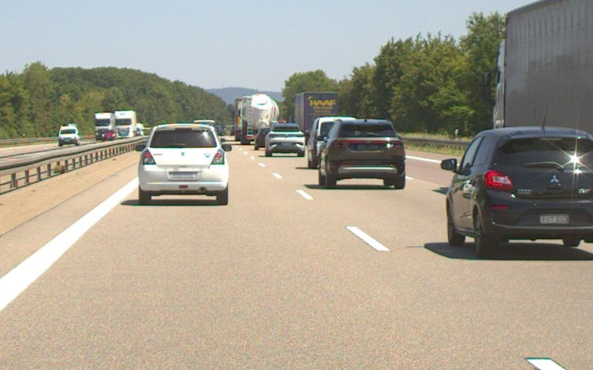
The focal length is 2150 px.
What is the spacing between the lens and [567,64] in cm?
4372

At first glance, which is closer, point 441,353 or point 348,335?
point 441,353

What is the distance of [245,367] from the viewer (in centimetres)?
1347

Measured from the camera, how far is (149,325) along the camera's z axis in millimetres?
16192

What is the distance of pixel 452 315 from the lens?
17.3 metres

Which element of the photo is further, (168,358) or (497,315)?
(497,315)

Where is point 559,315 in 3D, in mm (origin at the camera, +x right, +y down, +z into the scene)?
(2110, 1044, 17437)

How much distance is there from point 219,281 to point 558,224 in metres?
4.27

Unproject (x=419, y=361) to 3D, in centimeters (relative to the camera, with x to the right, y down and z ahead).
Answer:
(79, 113, 1390)

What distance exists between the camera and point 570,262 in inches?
946

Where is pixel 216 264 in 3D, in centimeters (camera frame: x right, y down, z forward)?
(-86, 85, 2323)

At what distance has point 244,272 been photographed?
2211 cm

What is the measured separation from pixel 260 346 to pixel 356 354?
84 centimetres

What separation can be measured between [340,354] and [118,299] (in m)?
4.69

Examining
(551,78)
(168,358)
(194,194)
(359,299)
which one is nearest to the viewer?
(168,358)

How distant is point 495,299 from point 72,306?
3775 millimetres

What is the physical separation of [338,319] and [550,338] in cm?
205

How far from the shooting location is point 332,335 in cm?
1565

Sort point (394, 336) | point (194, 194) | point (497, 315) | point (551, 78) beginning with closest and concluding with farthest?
point (394, 336) < point (497, 315) < point (194, 194) < point (551, 78)

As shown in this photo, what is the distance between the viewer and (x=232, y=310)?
17630mm

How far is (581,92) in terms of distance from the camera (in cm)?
4177

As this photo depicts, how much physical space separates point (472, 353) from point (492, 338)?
1.10 metres

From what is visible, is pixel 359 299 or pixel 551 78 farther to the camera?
pixel 551 78
